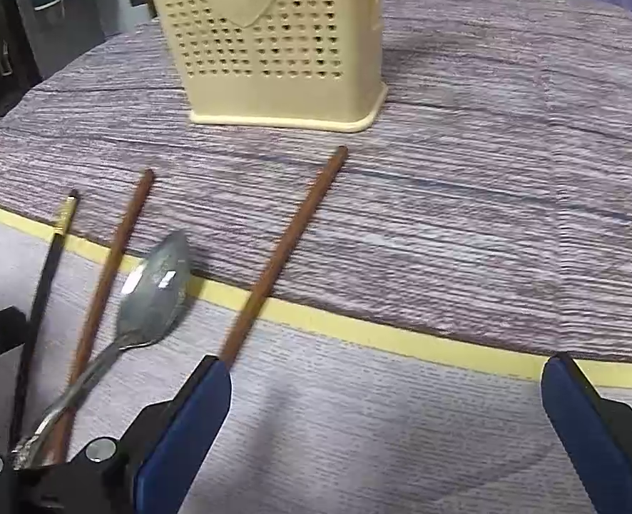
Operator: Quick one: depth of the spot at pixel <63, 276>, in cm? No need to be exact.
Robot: 21 cm.
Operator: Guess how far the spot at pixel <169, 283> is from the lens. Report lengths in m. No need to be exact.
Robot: 0.18 m.
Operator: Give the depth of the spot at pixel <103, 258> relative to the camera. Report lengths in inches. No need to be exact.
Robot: 9 in.
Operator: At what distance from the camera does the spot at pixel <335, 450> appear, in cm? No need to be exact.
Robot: 14 cm.
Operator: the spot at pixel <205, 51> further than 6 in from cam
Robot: Yes.
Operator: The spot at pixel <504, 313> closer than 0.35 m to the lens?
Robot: Yes.
